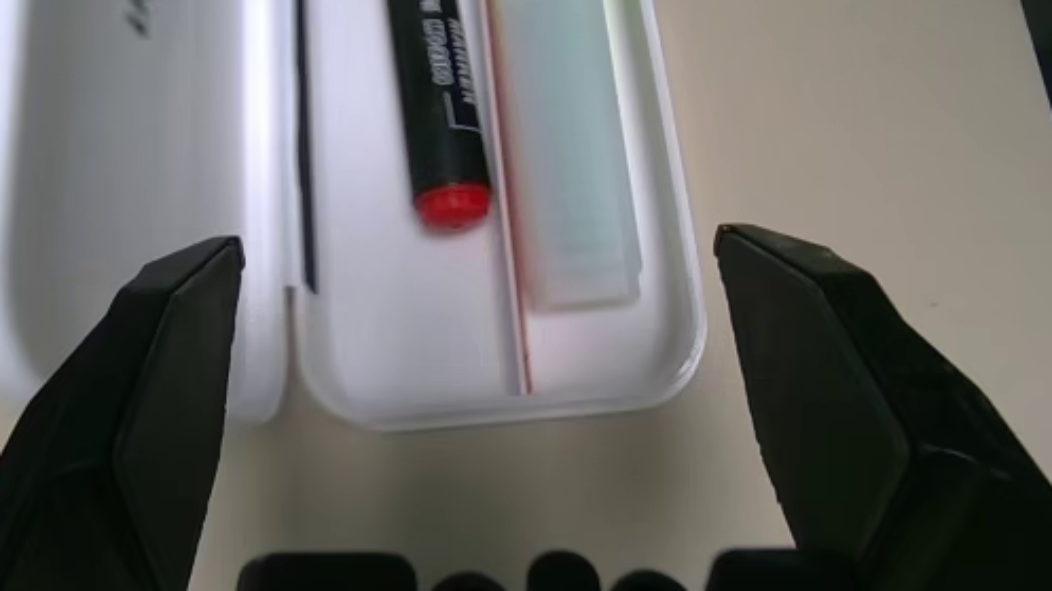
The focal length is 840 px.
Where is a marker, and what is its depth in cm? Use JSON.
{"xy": [445, 147], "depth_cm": 18.4}
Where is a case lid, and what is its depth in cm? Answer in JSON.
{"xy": [125, 119], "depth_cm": 14.5}
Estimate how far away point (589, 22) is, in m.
0.192
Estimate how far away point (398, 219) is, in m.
0.193
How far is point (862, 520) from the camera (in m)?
0.083
